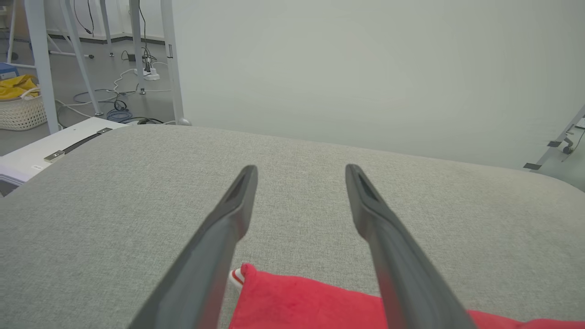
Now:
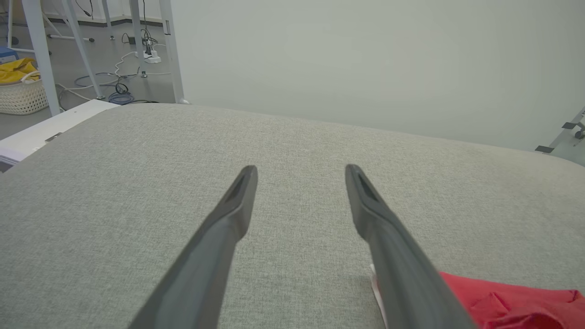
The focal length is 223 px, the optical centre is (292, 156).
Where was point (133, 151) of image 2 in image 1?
[137, 173]
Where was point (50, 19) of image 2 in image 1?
[50, 35]
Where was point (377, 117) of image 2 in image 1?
[370, 136]
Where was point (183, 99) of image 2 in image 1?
[182, 119]
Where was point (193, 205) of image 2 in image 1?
[197, 228]
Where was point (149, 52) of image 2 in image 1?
[148, 69]
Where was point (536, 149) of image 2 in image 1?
[524, 166]
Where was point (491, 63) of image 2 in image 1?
[477, 86]
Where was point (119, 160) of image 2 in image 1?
[125, 183]
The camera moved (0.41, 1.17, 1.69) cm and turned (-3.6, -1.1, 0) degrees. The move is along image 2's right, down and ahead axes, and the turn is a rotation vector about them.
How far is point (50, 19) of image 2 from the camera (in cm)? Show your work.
In image 1: (50, 35)
Lens distortion: too large to triangulate
Depth by eye ~ 213.7 cm
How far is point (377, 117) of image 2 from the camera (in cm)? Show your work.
In image 1: (370, 136)
Lens distortion: small
Corrected for the turn = (370, 136) rotated by (3.6, 1.1, 0) degrees = (375, 122)
Disparity in y = 122 - 117 = 5 px, too small to triangulate
Depth by eye ~ 67.3 cm
